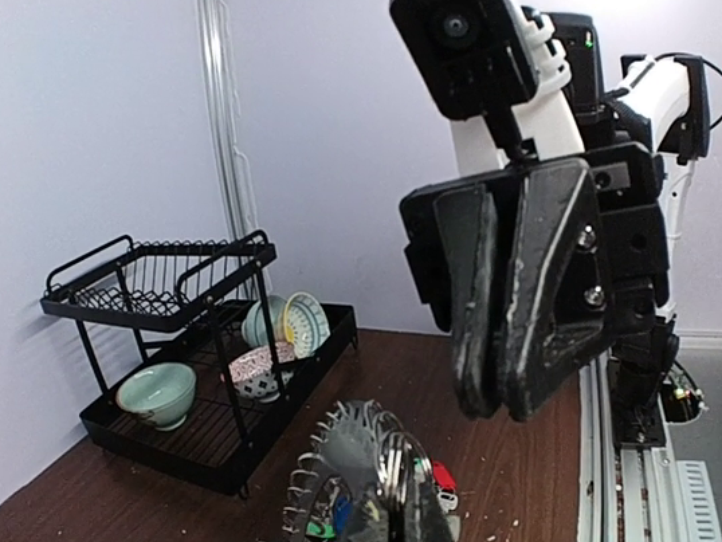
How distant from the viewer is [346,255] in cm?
89.0

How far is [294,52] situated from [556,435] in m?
0.771

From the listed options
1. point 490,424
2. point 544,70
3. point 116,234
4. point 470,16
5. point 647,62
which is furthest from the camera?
point 116,234

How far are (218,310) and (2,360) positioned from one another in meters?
0.437

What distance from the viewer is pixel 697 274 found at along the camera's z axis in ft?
2.027

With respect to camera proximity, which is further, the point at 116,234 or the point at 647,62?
the point at 116,234

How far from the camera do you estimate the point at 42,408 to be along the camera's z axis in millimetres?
541

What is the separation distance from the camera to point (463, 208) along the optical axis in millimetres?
142

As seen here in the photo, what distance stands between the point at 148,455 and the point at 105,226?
1.224 feet

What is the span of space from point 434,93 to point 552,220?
5.7 centimetres

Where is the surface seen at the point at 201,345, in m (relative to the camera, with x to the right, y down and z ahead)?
(-0.299, 0.139, 0.807)

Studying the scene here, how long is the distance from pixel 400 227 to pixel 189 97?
0.490 m

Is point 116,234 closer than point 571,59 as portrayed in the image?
No

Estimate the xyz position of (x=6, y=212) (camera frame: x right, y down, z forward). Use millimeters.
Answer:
(-493, -79, 492)

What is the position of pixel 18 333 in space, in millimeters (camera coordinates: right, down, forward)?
(-488, 88, 514)

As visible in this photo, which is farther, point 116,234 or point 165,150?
point 165,150

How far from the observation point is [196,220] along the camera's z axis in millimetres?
857

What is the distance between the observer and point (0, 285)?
1.606ft

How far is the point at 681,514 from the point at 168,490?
60.3 centimetres

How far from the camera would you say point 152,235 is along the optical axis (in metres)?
0.753

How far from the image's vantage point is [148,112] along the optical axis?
719mm

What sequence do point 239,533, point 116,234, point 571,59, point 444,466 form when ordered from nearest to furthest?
point 571,59 < point 239,533 < point 444,466 < point 116,234

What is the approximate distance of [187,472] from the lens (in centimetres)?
47.6
